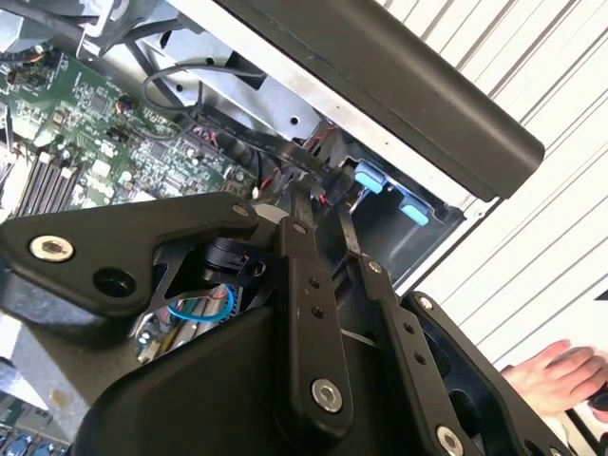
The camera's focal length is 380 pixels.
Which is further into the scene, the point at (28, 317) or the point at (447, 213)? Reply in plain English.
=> The point at (447, 213) sits farther back.
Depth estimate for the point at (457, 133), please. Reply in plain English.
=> Somewhere near 0.170 m.
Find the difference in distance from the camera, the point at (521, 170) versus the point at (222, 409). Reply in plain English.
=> Roughly 0.114 m.
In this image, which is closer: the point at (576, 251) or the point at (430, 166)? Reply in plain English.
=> I'd say the point at (430, 166).
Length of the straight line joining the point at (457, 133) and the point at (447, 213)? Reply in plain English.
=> I'd say 0.047 m.
